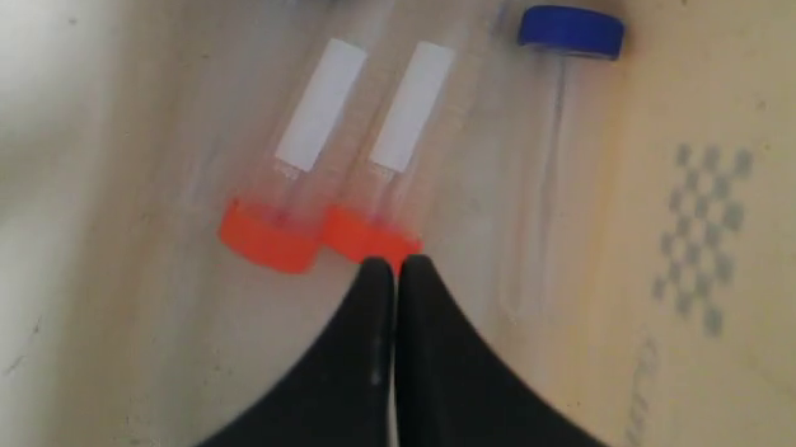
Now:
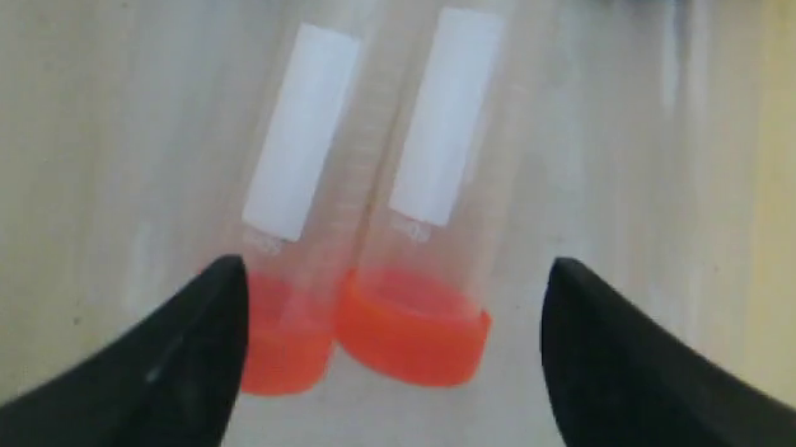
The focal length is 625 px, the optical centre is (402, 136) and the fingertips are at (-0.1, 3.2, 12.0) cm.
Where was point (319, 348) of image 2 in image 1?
[312, 245]
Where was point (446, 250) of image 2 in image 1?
[401, 189]
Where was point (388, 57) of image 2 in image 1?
[380, 67]
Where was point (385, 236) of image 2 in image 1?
[364, 177]
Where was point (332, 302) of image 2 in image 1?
[324, 216]
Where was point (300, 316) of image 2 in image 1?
[302, 222]
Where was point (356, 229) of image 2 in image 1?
[347, 171]
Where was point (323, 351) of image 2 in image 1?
[314, 247]
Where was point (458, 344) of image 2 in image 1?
[401, 251]
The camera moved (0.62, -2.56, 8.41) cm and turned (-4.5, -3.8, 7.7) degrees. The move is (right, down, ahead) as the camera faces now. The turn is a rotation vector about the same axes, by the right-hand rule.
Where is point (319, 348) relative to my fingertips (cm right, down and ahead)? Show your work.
In image 1: (312, 245)
Lens distortion: small
Corrected for the turn = (312, 245) rotated by (4.5, 3.8, -7.7) degrees = (366, 203)
Disparity in y = 203 - 348 = -145 px
Pixels from centre = 203 - 136 = 67 px
Depth = (focal length * move down - pixels from centre * move ahead) / disparity = (625 * (-2.56) - 67 * 8.41) / (-145) = (-1600 - 563.47) / (-145) = -2163.47 / (-145) = 14.9 cm
Right of the camera = (x - centre x) * depth / focal length = (319 - 402) * 14.9 / 625 = -2.0 cm
Down from the camera = (y - centre y) * depth / focal length = (348 - 136) * 14.9 / 625 = 5.1 cm
Offset = (right, down, depth) - fingertips = (-2.0, 5.1, 14.9) - (-0.1, 3.2, 12.0) = (-1.9, 1.9, 2.9) cm
If I closed now, would that point be between the fingertips? no
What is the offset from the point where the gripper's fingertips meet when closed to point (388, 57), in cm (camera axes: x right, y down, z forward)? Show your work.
In image 1: (380, 67)
Lens distortion: small
Corrected for the turn = (380, 67) rotated by (4.5, 3.8, -7.7) degrees = (409, 18)
Disparity in y = 18 - 57 = -39 px
Pixels from centre = 18 - 136 = -118 px
Depth = (focal length * move down - pixels from centre * move ahead) / disparity = (625 * (-2.56) - (-118) * 8.41) / (-39) = (-1600 - (-992.38)) / (-39) = -607.62 / (-39) = 15.6 cm
Right of the camera = (x - centre x) * depth / focal length = (388 - 402) * 15.6 / 625 = -0.3 cm
Down from the camera = (y - centre y) * depth / focal length = (57 - 136) * 15.6 / 625 = -2.0 cm
Offset = (right, down, depth) - fingertips = (-0.3, -2.0, 15.6) - (-0.1, 3.2, 12.0) = (-0.2, -5.2, 3.6) cm
If I closed now, would that point be between the fingertips? no
